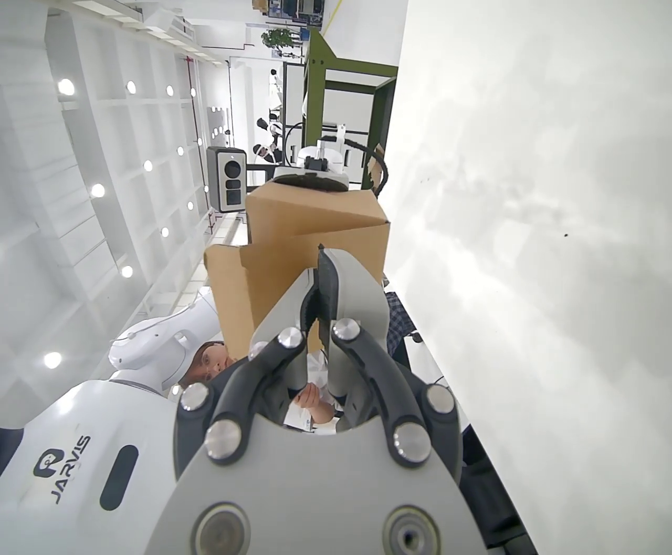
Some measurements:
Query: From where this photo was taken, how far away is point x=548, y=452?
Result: 213 mm
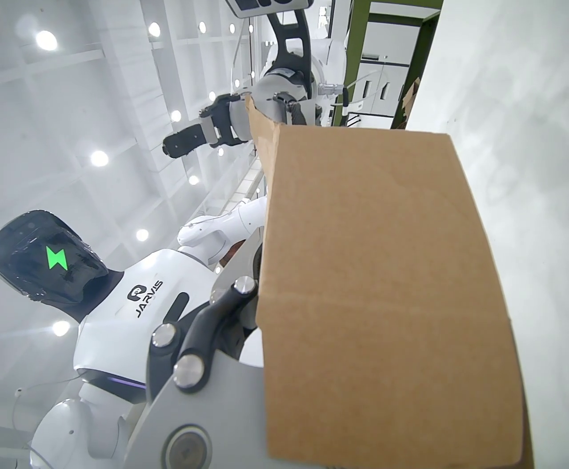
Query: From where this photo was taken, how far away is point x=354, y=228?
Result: 66 mm
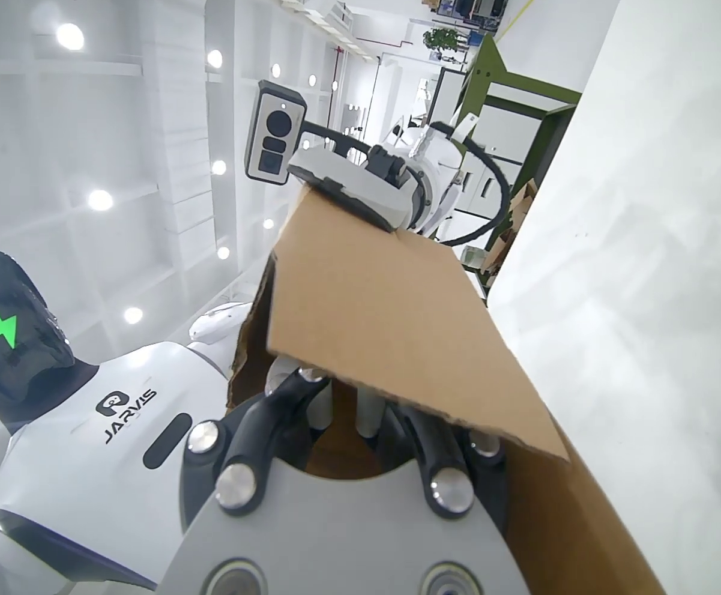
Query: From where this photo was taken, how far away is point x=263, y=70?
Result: 4435 mm
